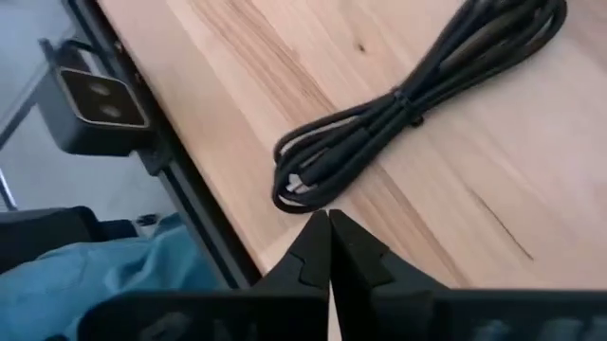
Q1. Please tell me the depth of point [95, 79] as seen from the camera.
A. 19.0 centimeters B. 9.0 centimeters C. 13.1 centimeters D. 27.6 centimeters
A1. A

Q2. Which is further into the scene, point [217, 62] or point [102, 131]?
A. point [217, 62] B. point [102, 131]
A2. A

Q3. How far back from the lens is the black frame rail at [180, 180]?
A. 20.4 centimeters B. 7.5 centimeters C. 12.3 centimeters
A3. A

